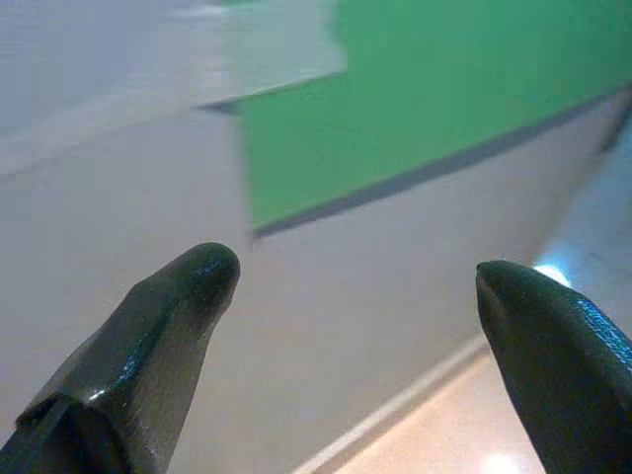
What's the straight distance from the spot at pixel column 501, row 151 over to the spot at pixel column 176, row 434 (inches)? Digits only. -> 18.4
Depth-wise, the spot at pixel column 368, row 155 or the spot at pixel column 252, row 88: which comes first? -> spot at pixel column 252, row 88
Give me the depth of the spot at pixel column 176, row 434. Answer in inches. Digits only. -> 3.0
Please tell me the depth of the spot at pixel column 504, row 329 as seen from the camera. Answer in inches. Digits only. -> 3.5
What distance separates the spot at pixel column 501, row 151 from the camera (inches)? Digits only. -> 18.0
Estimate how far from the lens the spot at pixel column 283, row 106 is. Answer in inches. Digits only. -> 9.9
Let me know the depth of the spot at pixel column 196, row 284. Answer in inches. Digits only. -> 3.2
